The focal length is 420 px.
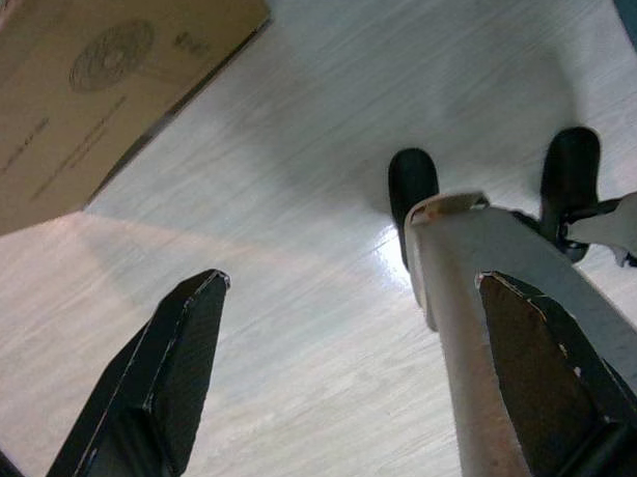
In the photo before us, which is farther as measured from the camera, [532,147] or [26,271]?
[26,271]

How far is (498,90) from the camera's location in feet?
1.839

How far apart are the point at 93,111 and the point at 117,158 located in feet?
0.490

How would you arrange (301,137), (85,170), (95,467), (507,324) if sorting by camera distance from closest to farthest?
(95,467)
(507,324)
(85,170)
(301,137)

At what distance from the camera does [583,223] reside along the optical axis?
50.0 centimetres

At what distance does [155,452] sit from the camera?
7.2 cm

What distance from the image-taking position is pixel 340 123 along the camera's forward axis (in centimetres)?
59.3

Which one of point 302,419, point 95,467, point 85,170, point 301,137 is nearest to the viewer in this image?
point 95,467

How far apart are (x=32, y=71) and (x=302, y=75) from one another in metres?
0.358

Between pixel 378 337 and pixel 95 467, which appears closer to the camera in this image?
pixel 95 467

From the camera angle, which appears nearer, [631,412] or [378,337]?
[631,412]

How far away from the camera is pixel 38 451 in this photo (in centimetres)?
77.8

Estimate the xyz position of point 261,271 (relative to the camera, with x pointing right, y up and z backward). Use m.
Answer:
(-0.089, -0.051, -0.664)

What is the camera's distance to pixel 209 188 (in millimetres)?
630

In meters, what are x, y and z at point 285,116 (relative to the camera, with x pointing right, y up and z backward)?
(-0.046, 0.172, -0.596)

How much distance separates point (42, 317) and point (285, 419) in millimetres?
443

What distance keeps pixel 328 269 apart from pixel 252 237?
12.6 centimetres

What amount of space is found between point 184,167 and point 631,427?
630 mm

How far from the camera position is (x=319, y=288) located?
662 millimetres

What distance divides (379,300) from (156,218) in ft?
1.203

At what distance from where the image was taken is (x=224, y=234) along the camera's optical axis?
2.146 ft

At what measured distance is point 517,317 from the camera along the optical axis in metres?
0.091

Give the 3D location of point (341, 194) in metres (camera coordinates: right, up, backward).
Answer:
(0.034, 0.065, -0.617)
